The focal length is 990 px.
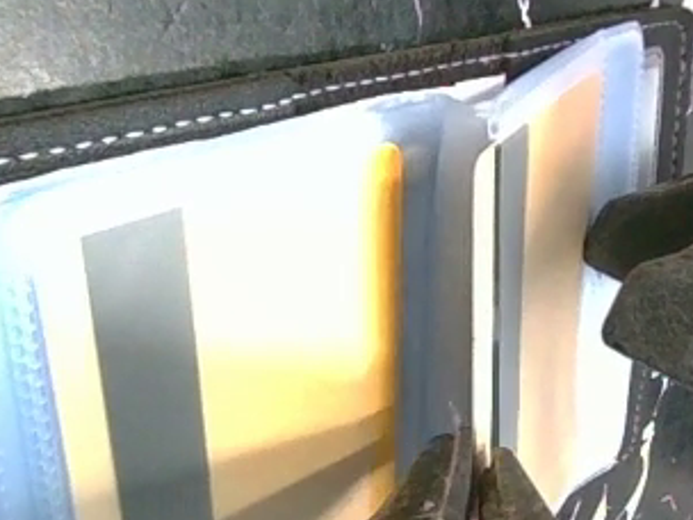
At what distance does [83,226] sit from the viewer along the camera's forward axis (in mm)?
106

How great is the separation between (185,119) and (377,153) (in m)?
0.03

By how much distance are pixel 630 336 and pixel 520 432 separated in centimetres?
4.6

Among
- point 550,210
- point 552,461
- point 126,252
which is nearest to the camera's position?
point 126,252

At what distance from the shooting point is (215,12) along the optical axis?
0.12m

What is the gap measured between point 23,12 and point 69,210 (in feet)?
0.07

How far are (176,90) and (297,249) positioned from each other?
0.03 m

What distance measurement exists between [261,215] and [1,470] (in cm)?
4.1

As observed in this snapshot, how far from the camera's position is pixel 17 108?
4.19 inches

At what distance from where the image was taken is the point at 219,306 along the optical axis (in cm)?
12.2

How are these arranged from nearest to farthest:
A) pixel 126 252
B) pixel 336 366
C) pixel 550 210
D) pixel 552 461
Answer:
1. pixel 126 252
2. pixel 336 366
3. pixel 550 210
4. pixel 552 461

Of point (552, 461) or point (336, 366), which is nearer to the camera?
point (336, 366)

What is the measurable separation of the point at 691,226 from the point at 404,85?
66 millimetres

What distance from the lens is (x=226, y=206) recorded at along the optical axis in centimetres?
11.9

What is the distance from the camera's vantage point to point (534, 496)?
0.380 feet

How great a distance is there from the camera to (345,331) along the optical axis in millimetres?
140

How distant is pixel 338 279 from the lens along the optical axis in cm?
13.6

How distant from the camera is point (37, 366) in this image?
0.346 ft

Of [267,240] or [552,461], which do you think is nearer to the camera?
[267,240]

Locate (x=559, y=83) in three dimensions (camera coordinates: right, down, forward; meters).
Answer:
(0.034, -0.028, 0.157)

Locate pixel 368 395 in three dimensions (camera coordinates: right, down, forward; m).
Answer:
(0.004, 0.020, 0.147)

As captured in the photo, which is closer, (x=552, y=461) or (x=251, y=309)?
(x=251, y=309)

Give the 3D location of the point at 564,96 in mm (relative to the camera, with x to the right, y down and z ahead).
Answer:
(35, -26, 158)
